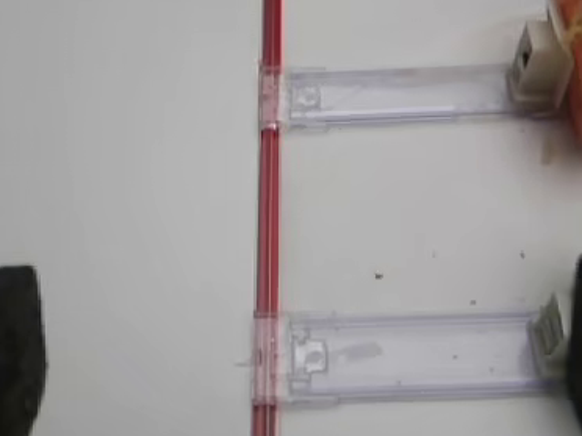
Prompt: Say how far the red rod at (269, 175) is from the point at (233, 268). Give it in mm. Format: JSON
Response: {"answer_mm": 52}

Prompt: Of the point at (263, 338) and the point at (495, 72), is the latter farther from the camera? Format: JSON
Response: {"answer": true}

Prompt: Of the two, the red rod at (269, 175) and the point at (3, 407), which is closest to the camera? Format: JSON
Response: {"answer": "point at (3, 407)"}

Prompt: Estimate how far from the lens the point at (407, 311) is. Give it in mm. Format: JSON
Response: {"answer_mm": 346}

Prompt: Estimate how far from the lens the point at (233, 268) is. Give it in mm. Format: JSON
Response: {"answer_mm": 361}

Prompt: Range to the point at (296, 382) in mm? Format: JSON
Response: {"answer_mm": 335}

Prompt: Please compute the straight-line distance between the point at (277, 278) and the point at (407, 311). Give it in mm. Format: JSON
Response: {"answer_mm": 61}

